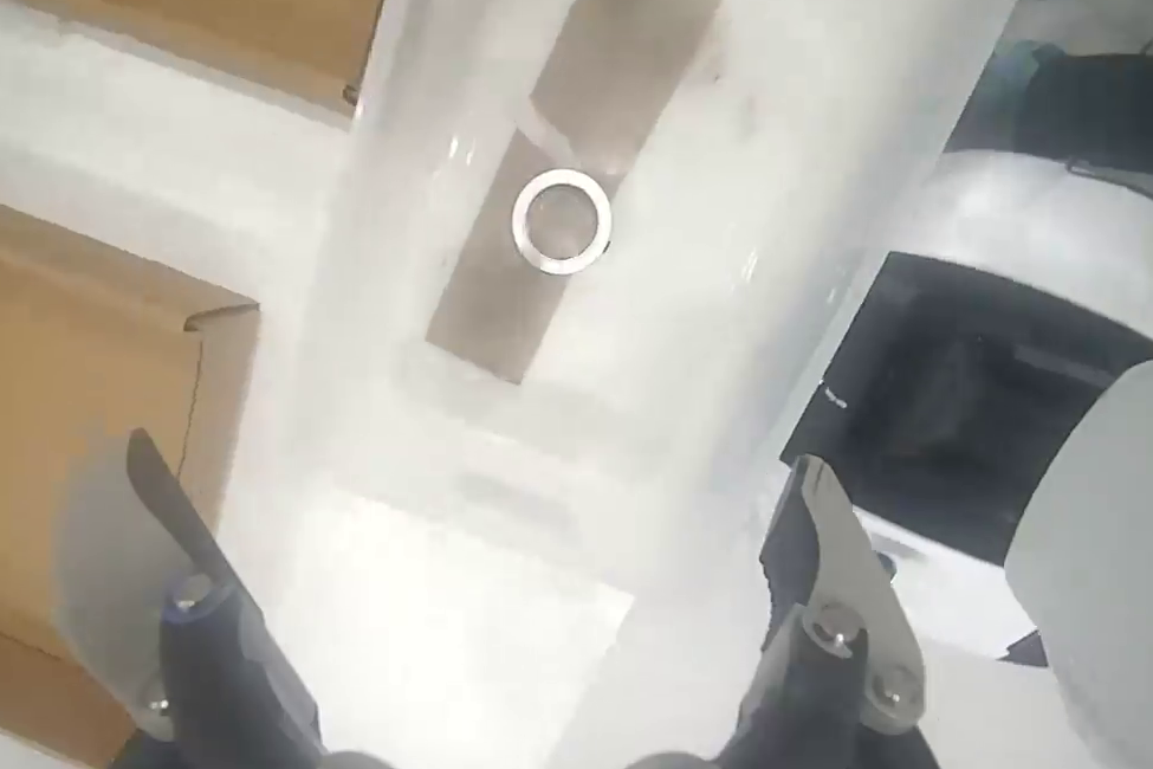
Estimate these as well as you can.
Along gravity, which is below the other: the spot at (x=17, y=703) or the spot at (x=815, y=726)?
The spot at (x=17, y=703).

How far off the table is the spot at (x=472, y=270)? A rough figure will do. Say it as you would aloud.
Zero millimetres.

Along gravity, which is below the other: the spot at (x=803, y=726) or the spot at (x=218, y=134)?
The spot at (x=218, y=134).

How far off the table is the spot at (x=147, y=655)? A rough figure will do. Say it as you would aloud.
Two hundred fifty-two millimetres.

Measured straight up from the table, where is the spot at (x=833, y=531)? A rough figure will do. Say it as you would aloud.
Two hundred twenty-two millimetres.

